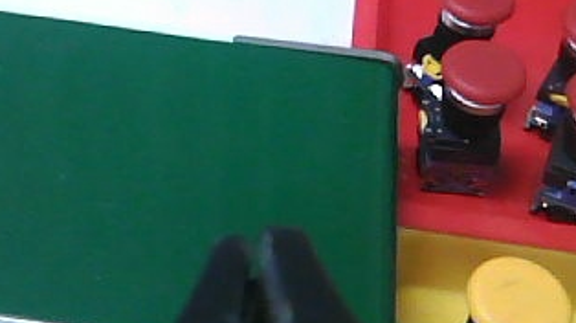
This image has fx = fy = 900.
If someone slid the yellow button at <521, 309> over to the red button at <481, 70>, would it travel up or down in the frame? Up
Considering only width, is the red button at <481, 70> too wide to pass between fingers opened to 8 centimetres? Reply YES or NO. NO
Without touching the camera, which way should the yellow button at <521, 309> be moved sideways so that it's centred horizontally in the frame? Left
